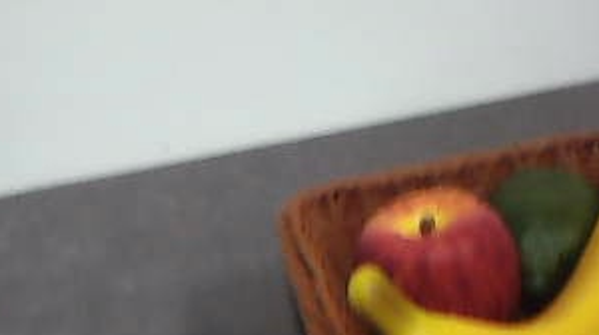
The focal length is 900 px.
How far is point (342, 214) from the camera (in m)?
0.464
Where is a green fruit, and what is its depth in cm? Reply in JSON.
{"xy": [550, 206], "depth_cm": 40.7}
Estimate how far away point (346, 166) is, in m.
0.672
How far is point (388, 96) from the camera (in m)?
0.745
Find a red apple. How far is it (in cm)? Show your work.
Location: (444, 246)
Edges: (363, 232), (517, 263)
Size in the image = √((517 − 363)² + (263 − 232)²) = 157 px
True size ≈ 6.3 cm
Distance = focal length × true size / size in the image = 900 × 6.3 / 157 = 36.1 cm
